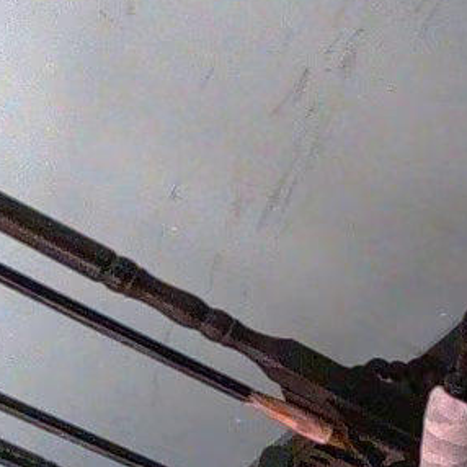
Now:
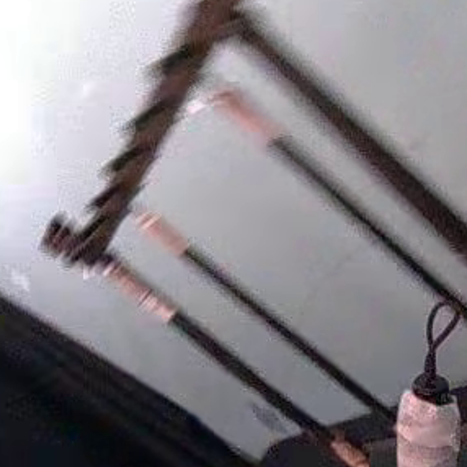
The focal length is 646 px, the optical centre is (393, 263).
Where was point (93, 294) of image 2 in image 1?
out of view
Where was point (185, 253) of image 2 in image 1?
out of view
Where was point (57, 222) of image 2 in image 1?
out of view
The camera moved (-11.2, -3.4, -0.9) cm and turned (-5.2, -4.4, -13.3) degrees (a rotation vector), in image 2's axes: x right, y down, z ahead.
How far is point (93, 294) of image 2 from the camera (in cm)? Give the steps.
Match in image 1: out of view, so can't triangulate
Depth: about 88.6 cm
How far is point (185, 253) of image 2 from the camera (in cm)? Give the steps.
Match in image 1: out of view, so can't triangulate
Depth: about 33.9 cm
